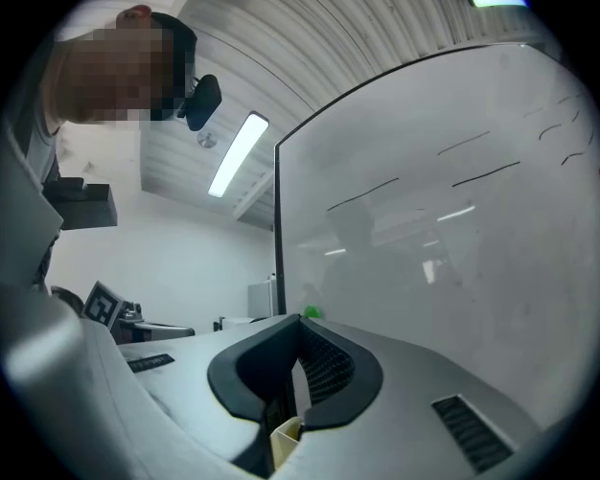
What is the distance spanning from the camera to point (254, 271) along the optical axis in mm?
2619

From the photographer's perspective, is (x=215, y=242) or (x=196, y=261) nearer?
(x=196, y=261)

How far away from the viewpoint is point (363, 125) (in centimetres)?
24.8

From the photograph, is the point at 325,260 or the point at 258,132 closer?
the point at 325,260

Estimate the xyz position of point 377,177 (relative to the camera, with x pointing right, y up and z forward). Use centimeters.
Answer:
(12.5, 10.1, 20.7)

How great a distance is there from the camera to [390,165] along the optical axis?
19.5 centimetres

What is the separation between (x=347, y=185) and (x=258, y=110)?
1.713 metres

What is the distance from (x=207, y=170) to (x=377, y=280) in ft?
7.845

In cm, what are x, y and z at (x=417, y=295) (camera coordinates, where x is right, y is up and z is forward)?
(13.9, -6.6, 13.6)

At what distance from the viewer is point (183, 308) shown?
163.8cm

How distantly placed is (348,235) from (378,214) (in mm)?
55

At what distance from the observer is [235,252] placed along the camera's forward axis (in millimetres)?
2506

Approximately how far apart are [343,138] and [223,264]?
252.4cm

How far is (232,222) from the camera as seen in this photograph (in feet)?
8.765

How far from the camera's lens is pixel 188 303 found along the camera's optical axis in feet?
5.609

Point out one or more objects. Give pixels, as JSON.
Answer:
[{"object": "yellow box", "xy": [285, 437]}]

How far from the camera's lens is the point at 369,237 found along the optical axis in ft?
0.639

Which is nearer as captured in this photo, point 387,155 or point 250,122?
point 387,155
